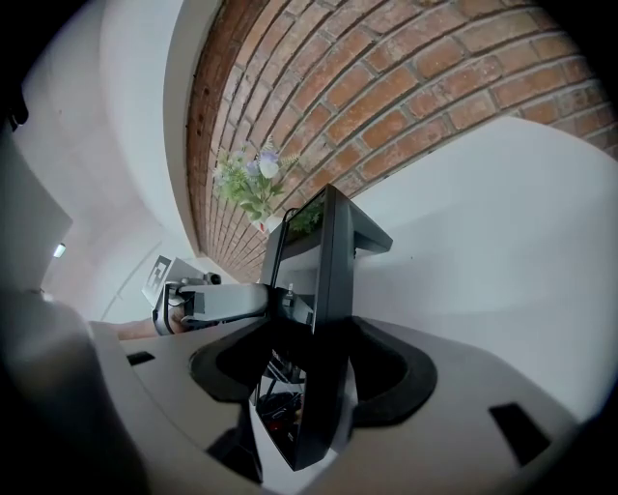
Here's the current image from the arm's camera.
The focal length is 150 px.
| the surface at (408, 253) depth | 7.8in |
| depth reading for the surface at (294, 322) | 3.7in |
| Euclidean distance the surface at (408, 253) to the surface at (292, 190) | 16.3in |
